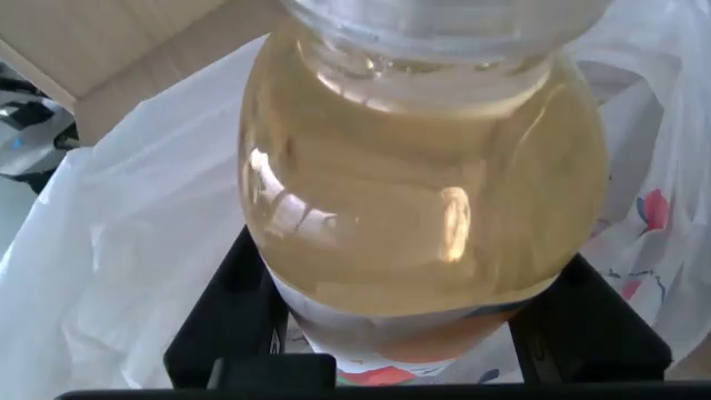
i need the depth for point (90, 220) roughly 14.4 cm
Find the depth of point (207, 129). roughly 14.8 cm
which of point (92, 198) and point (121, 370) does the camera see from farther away point (121, 370)
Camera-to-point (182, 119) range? roughly 14.2 cm
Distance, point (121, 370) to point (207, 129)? roughly 13.8 cm
